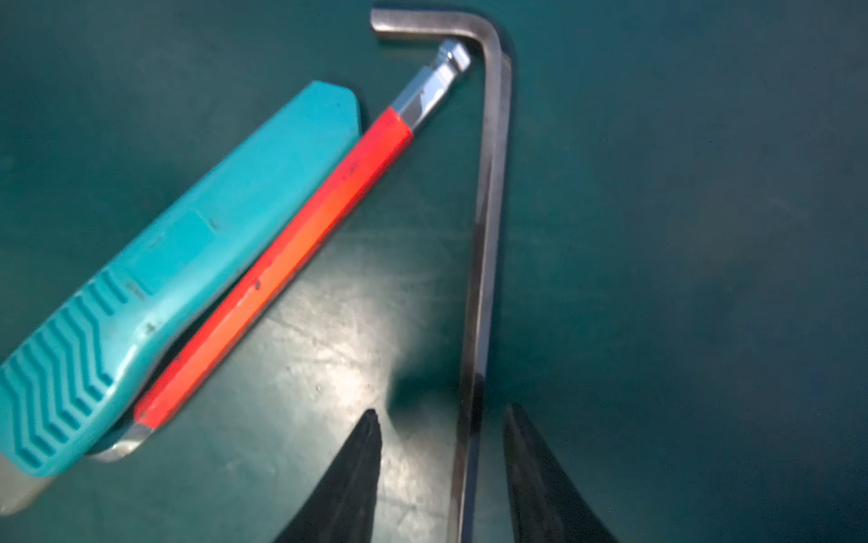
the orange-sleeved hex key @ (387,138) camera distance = 0.093 m.
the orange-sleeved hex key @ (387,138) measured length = 0.175 m.
